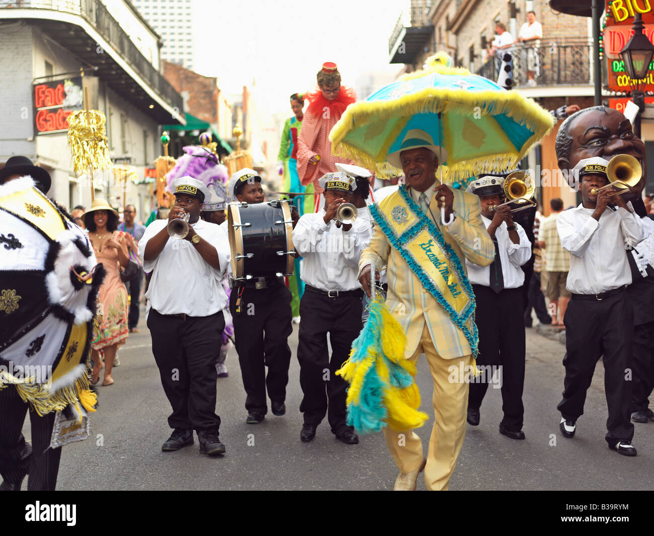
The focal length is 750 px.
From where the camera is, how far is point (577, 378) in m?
5.74

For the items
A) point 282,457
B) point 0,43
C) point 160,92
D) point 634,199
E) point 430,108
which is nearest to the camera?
point 430,108

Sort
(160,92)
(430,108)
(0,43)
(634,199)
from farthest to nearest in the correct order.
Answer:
(160,92), (0,43), (634,199), (430,108)

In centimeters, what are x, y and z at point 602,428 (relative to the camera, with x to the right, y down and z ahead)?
(226, 131, 616)

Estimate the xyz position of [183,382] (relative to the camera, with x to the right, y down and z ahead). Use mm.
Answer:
(-1097, 876, 5723)

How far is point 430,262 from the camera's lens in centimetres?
432

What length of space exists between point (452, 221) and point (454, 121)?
71 cm

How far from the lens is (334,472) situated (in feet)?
16.5

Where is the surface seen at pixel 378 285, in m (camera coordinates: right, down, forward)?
(0.32, 0.11, 4.72)

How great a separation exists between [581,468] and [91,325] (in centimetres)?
331

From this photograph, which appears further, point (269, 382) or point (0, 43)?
point (0, 43)

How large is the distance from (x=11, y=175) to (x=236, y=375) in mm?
5046

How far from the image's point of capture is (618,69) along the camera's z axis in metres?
10.2

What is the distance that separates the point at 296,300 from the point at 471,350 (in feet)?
14.6

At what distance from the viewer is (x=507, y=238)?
236 inches

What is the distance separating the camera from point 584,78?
2064cm

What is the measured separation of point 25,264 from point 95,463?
2.28 metres

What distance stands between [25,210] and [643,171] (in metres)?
5.47

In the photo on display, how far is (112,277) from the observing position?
8.81 metres

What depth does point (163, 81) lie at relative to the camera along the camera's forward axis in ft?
111

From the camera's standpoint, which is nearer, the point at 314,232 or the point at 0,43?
the point at 314,232

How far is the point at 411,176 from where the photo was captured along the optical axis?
446 centimetres

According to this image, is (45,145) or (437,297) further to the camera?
(45,145)
